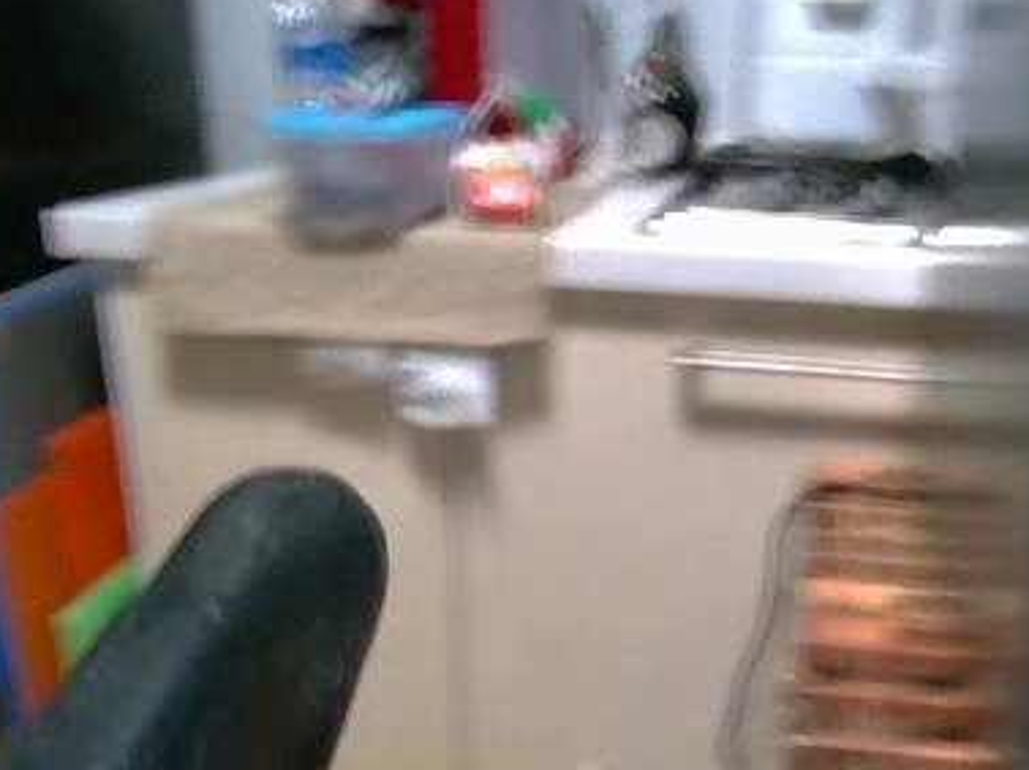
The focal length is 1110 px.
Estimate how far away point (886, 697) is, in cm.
55.2
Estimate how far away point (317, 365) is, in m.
0.878
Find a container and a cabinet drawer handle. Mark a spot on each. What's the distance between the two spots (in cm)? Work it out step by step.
Container: pixel (368, 172), depth ≈ 82.2 cm
Cabinet drawer handle: pixel (695, 357), depth ≈ 83.8 cm
Difference across the image ≈ 27.9 cm
Depth difference = 83.8 − 82.2 = 1.6 cm
Straight-line distance = √(difference across the image² + depth difference²) = √(27.9² + 1.6²) = 27.9 cm
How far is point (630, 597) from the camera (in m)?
0.917
